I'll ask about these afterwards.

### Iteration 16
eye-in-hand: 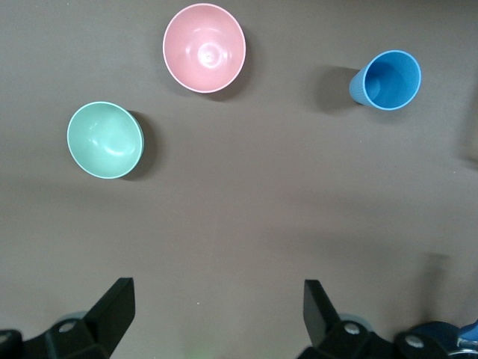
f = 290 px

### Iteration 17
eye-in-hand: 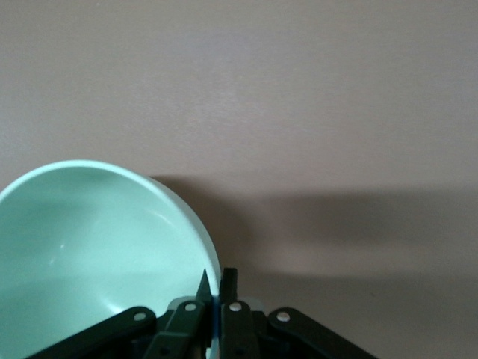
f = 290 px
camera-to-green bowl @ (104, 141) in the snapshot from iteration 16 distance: 0.56 m
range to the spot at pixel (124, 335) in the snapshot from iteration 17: 0.10 m
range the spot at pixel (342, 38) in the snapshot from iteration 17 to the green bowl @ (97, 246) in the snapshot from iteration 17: 0.20 m
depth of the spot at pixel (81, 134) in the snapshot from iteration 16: 0.52 m
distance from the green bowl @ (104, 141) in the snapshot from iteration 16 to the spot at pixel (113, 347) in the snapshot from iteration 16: 0.50 m
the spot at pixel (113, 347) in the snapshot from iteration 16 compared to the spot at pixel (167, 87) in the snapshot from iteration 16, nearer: the spot at pixel (113, 347) in the snapshot from iteration 16
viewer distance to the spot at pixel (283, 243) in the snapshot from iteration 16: 0.59 m
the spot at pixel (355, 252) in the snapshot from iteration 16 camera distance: 0.58 m
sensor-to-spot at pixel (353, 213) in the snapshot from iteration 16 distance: 0.57 m
